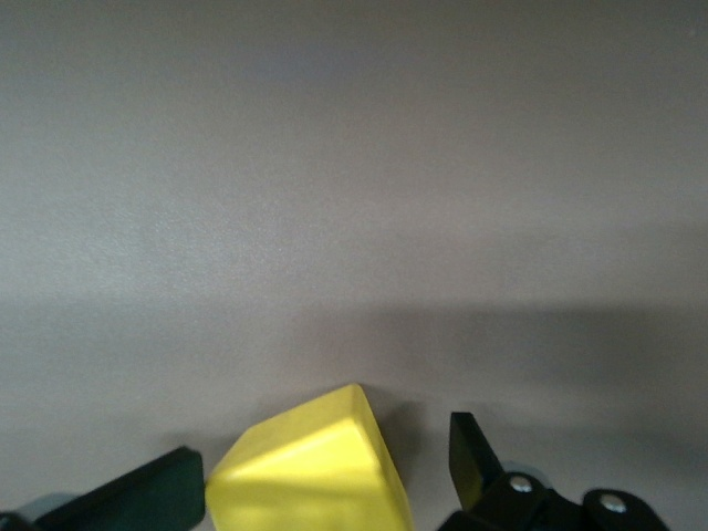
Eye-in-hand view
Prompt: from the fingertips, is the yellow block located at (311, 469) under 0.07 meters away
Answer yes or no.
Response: Yes.

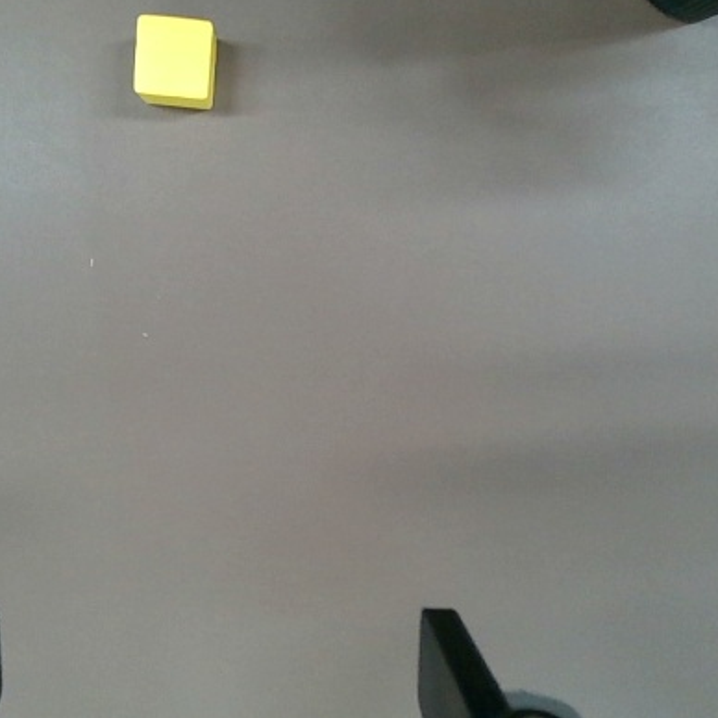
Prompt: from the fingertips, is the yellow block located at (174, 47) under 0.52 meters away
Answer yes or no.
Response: Yes.

